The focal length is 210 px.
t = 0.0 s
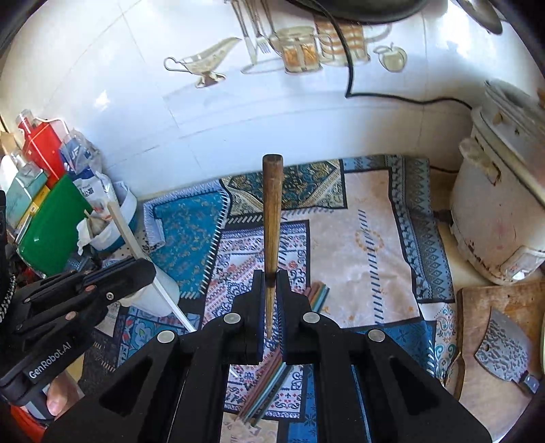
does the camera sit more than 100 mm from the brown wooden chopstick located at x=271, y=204 no
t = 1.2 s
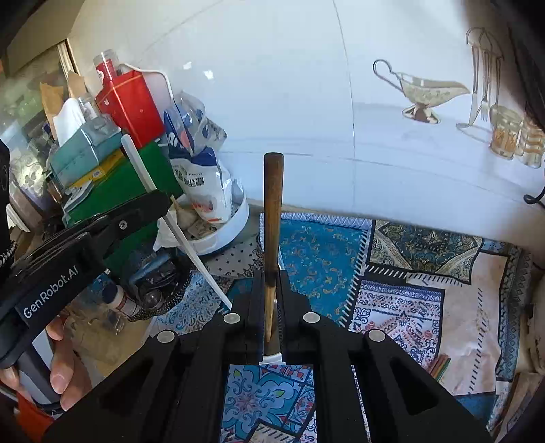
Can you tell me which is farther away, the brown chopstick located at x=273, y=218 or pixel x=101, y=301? pixel x=101, y=301
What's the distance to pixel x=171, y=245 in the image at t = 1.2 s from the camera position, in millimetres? 359 mm
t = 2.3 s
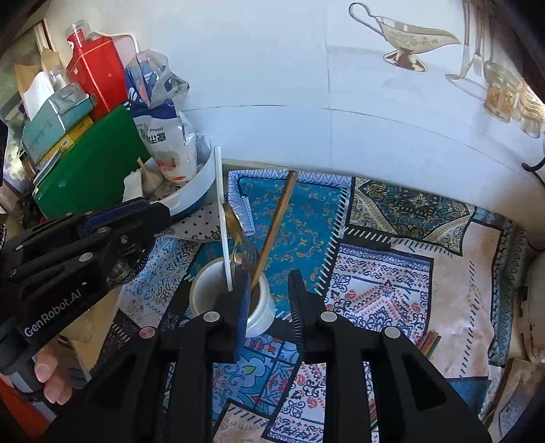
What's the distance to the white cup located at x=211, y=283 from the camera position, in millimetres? 242 mm
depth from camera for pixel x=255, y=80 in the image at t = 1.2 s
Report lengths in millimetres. 268 mm
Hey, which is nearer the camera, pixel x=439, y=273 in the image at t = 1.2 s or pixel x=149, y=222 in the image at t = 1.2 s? pixel x=149, y=222 in the image at t = 1.2 s
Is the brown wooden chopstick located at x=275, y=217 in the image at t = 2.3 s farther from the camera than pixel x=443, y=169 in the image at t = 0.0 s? no
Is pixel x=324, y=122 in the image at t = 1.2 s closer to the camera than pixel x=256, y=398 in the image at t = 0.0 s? no
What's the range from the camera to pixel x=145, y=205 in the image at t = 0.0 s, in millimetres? 473 mm
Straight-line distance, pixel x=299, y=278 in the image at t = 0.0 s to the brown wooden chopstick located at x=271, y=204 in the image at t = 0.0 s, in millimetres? 252 mm
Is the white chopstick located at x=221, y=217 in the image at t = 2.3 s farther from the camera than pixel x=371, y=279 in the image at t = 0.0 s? no
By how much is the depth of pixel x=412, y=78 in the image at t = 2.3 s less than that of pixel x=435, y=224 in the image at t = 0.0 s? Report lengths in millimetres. 138 mm
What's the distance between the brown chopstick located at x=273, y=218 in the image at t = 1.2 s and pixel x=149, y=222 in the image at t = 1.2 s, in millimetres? 81 mm
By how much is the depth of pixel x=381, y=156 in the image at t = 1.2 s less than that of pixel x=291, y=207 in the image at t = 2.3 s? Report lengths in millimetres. 116 mm
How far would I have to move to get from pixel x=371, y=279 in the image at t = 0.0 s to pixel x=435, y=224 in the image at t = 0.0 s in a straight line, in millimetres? 174 mm
